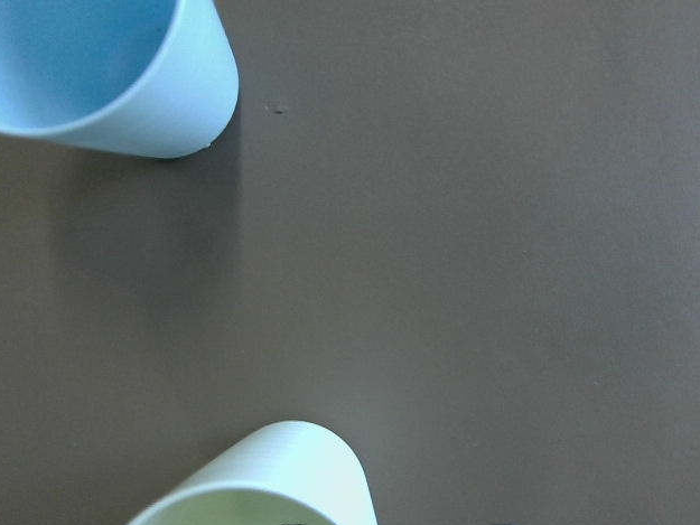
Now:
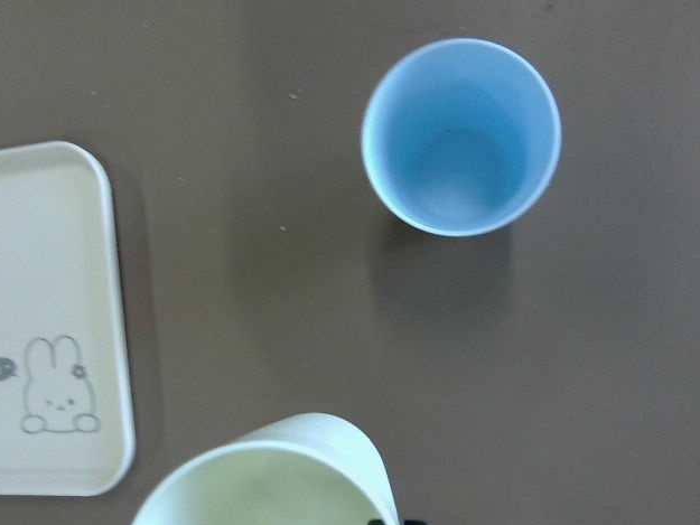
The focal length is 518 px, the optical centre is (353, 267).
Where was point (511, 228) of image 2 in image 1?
[192, 159]
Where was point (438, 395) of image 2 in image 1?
[87, 391]
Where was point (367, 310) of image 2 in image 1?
out of view
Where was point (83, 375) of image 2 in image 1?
out of view
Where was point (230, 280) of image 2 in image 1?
out of view
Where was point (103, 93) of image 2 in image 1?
out of view
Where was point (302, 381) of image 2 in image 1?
out of view
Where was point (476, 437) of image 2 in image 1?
[136, 449]
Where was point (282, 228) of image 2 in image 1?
out of view
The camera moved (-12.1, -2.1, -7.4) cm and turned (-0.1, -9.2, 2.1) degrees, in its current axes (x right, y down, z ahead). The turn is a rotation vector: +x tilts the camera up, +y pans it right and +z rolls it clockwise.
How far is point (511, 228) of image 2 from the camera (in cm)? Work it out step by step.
In image 1: (192, 159)
Lens distortion: small
With the camera's turn undone = (192, 159) rotated by (0.1, 9.2, -2.1) degrees = (276, 166)
Shift in x = 276 - 511 = -235 px
Pixels from centre = 276 - 353 = -77 px
Depth = (focal length * move right - pixels from centre * move ahead) / shift = (518 * (-12.1) - (-77) * (-7.4)) / (-235) = (-6267.8 - 569.8) / (-235) = -6837.6 / (-235) = 29.1 cm
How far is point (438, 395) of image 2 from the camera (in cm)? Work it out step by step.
In image 1: (87, 391)
Lens distortion: small
With the camera's turn undone = (87, 391) rotated by (0.1, 9.2, -2.1) degrees = (189, 390)
Shift in x = 189 - 438 = -249 px
Pixels from centre = 189 - 353 = -164 px
Depth = (focal length * move right - pixels from centre * move ahead) / shift = (518 * (-12.1) - (-164) * (-7.4)) / (-249) = (-6267.8 - 1213.6) / (-249) = -7481.4 / (-249) = 30.0 cm
